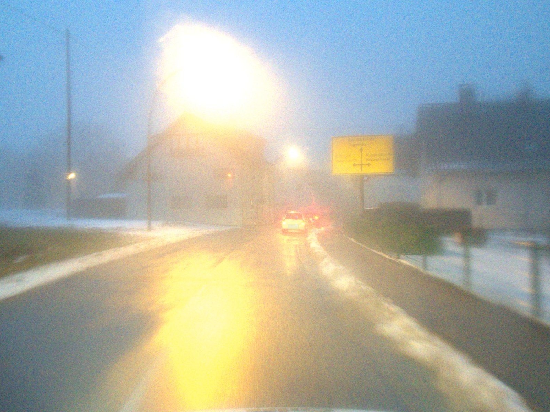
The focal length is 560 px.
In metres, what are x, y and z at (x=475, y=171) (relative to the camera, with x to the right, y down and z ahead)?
(12.83, -2.11, 35.83)

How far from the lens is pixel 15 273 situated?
35.5ft

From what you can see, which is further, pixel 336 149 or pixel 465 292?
pixel 336 149

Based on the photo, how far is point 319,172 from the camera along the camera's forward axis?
25557 millimetres

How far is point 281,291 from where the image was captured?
1013cm

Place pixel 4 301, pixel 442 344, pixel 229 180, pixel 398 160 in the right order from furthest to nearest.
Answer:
pixel 229 180, pixel 398 160, pixel 4 301, pixel 442 344

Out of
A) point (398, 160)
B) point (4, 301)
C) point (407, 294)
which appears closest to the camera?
point (4, 301)

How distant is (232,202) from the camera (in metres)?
50.6

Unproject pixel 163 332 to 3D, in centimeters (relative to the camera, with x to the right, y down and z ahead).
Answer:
(-136, 147, 674)

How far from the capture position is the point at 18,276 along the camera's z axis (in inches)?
407

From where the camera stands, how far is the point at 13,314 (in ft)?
25.0

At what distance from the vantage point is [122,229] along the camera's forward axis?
25.7 meters

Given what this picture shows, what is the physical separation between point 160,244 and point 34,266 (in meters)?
9.12

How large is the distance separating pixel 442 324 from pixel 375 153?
728 inches

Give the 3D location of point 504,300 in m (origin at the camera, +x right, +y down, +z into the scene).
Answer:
(3.46, 1.36, 8.48)

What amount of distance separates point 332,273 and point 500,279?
3.71 metres

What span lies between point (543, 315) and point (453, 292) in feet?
7.32

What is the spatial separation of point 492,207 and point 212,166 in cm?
2510

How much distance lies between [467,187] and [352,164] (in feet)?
45.6

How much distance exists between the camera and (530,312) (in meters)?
7.62

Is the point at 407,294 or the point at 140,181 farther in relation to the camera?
the point at 140,181

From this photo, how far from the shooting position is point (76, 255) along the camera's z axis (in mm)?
14662
